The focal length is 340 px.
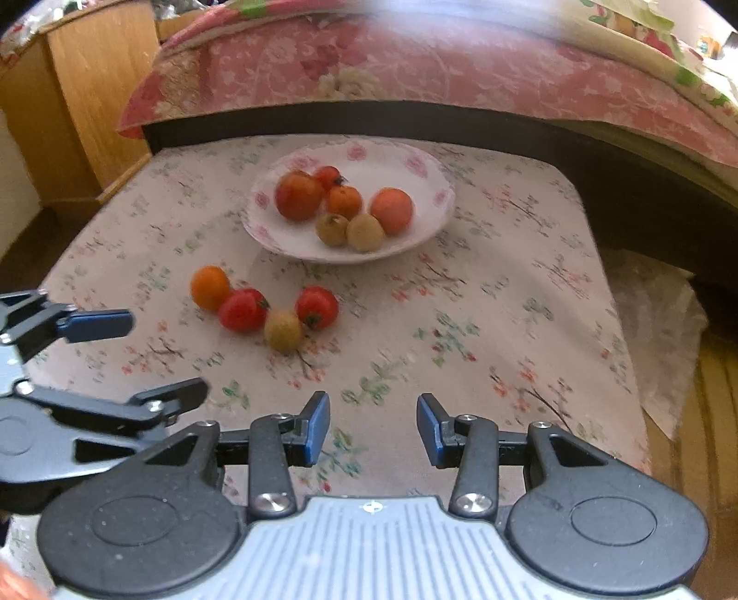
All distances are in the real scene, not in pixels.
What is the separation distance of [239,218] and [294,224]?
0.07 meters

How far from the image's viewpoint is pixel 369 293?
0.812ft

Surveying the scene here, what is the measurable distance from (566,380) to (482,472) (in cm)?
16.4

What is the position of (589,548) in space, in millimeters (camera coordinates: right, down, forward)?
(36, 37, 38)

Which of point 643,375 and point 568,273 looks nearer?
point 568,273

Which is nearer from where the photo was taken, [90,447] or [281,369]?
[90,447]

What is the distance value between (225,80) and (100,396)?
415 mm

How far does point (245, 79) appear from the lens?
0.35 metres

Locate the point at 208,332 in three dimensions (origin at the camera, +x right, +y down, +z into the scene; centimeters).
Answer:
(-12.0, 0.9, 23.3)

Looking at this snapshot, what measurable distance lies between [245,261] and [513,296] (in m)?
0.22

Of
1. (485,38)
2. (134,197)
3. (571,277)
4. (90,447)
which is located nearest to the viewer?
(90,447)

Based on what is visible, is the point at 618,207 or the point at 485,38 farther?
the point at 618,207

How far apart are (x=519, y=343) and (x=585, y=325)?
0.06 metres

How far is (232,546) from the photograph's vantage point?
43 millimetres

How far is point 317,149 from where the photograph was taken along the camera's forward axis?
0.32 metres

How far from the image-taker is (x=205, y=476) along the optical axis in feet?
0.20

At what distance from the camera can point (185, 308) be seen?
0.809ft

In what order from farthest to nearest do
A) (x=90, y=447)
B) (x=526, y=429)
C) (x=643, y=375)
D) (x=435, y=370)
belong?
(x=643, y=375) > (x=435, y=370) > (x=526, y=429) > (x=90, y=447)

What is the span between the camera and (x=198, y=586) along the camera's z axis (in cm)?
3.3

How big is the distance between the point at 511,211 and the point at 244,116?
36.3 centimetres

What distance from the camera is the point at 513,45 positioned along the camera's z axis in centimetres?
26.7

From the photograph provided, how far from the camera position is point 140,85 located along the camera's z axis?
34.3 cm

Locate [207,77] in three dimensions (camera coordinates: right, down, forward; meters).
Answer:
(-0.230, -0.340, 0.350)
